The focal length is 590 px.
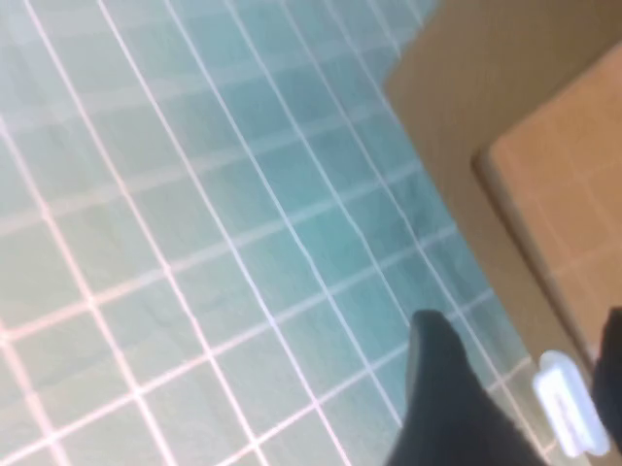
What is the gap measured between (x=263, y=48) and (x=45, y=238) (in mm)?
189

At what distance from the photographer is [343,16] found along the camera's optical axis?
43.2 cm

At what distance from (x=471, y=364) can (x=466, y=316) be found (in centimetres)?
30.1

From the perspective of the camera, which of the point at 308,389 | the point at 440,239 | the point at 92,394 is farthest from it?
the point at 440,239

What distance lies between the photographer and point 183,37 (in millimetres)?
364

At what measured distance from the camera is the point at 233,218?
0.332 m

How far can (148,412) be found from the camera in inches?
10.90

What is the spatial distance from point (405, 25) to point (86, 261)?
30.7 cm

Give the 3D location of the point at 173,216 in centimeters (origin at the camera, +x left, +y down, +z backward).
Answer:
(7.0, -1.3, -31.8)

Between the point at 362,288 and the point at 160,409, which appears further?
the point at 362,288

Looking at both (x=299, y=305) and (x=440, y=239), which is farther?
(x=440, y=239)

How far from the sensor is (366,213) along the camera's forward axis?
373mm

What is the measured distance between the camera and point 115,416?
270 mm

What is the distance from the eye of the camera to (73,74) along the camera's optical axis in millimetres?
323

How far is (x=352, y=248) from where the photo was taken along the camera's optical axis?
35.9 cm

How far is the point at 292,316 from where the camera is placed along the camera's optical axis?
0.325 metres

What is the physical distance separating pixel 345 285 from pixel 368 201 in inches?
2.49

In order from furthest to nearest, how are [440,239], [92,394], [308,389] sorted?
[440,239] → [308,389] → [92,394]

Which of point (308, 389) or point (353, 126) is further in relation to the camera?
point (353, 126)

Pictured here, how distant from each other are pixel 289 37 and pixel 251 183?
120 millimetres

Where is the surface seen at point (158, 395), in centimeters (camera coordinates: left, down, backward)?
(6.9, 7.5, -28.1)

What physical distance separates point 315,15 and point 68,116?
196 mm

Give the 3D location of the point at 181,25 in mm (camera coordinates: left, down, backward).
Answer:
(76, -133, -366)
